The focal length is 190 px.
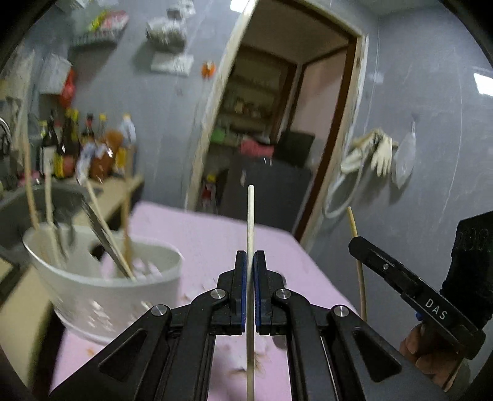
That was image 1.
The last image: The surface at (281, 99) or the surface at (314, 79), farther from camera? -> The surface at (281, 99)
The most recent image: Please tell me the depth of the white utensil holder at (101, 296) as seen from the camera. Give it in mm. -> 116 millimeters
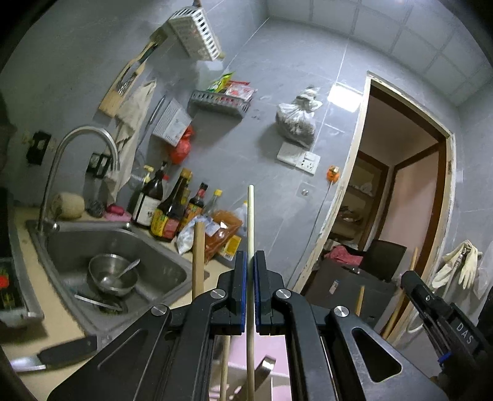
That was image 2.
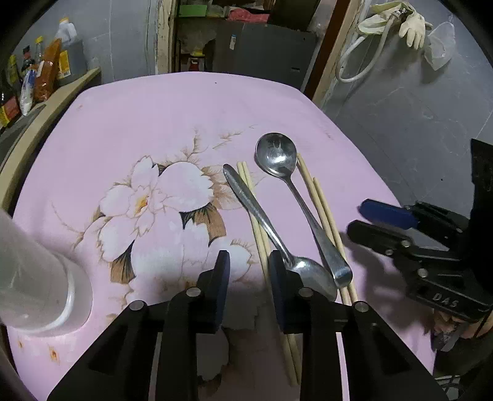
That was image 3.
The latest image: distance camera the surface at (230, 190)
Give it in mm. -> 156 millimeters
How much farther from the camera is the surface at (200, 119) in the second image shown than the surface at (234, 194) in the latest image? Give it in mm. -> 688 millimeters
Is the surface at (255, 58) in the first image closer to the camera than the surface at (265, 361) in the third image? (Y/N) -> N
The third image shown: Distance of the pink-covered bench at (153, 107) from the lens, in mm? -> 200 millimeters
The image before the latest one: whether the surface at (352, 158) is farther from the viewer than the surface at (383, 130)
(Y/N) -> N
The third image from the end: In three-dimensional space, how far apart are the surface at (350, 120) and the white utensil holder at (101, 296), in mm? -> 1179 millimeters
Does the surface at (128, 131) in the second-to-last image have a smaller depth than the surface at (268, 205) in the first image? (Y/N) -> Y
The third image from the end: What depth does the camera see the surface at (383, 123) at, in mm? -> 756 millimeters
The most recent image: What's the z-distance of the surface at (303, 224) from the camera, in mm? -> 150 millimeters
